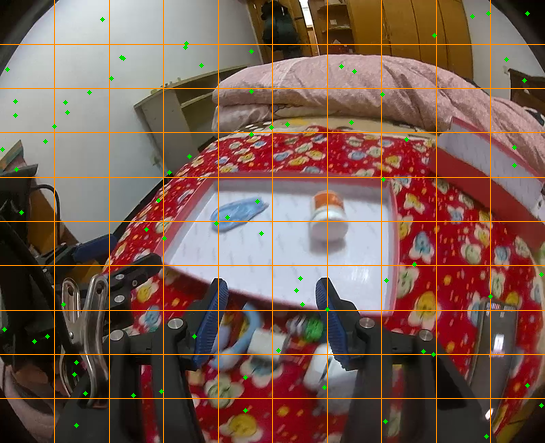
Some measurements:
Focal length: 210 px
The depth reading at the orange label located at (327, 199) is 221 mm.
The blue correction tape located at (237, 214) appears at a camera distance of 286 mm.
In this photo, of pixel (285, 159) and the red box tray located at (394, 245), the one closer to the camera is the red box tray located at (394, 245).
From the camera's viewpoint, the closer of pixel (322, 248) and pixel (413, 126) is pixel (322, 248).
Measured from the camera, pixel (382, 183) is 240 mm away.
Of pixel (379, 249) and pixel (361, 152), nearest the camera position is pixel (379, 249).
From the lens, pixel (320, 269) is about 216 mm away.
